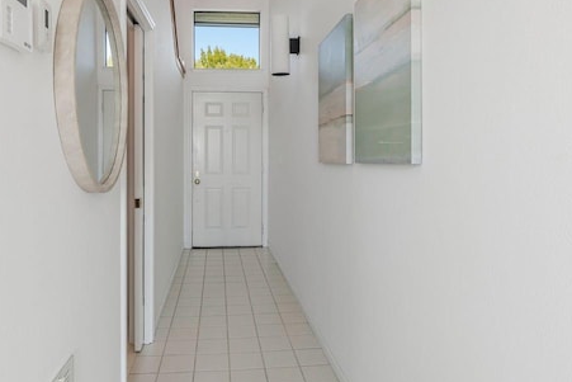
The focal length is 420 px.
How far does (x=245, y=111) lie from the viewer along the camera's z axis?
5179 mm

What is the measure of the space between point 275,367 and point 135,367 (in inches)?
31.1

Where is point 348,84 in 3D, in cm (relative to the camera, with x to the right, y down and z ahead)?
(29, -51, 200)

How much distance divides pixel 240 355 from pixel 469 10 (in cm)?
217

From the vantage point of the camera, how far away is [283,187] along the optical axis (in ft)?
13.8

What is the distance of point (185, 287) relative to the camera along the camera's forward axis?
377 centimetres

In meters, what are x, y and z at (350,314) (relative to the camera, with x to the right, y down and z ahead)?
(0.30, 0.59, 2.10)

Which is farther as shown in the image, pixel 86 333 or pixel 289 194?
pixel 289 194

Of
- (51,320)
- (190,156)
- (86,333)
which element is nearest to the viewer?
(51,320)

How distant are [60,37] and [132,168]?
1.61m

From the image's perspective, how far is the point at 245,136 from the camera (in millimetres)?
5207

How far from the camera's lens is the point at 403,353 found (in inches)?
59.5

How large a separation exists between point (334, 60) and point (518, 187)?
4.97 feet

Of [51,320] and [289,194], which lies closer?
[51,320]

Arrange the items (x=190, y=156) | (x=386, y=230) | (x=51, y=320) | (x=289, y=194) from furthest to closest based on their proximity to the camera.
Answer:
1. (x=190, y=156)
2. (x=289, y=194)
3. (x=386, y=230)
4. (x=51, y=320)

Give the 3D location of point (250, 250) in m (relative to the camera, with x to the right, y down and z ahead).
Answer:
(-0.45, 0.73, 5.20)

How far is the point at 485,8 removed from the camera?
999 mm

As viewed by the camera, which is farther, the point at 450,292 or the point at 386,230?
the point at 386,230

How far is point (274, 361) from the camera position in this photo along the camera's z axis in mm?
2482

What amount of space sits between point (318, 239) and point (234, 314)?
3.12 feet

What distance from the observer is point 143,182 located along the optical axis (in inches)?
101

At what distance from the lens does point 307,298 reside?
308 cm

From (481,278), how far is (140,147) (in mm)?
2074
